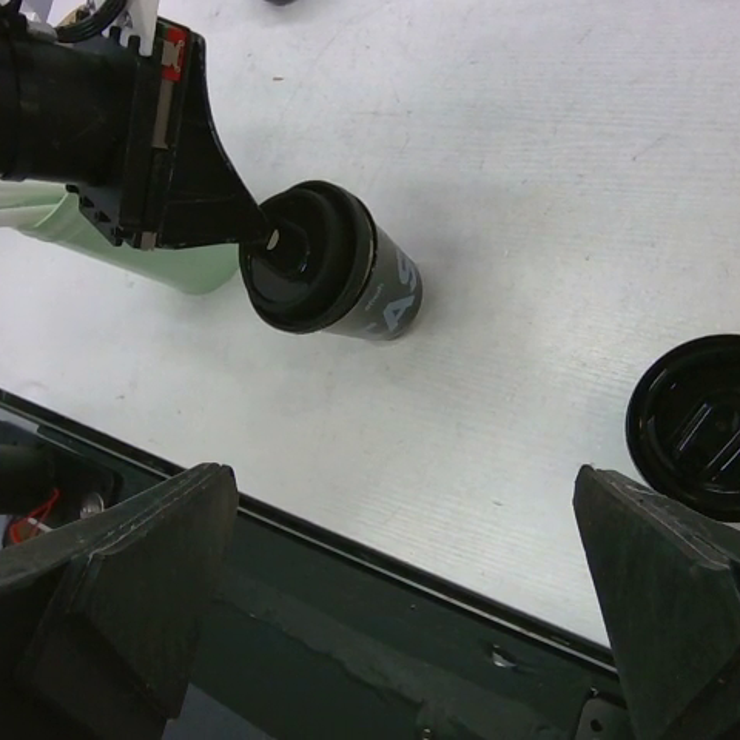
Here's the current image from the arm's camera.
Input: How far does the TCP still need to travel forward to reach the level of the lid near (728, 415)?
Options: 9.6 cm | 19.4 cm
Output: 9.6 cm
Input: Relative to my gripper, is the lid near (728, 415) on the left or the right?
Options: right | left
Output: right
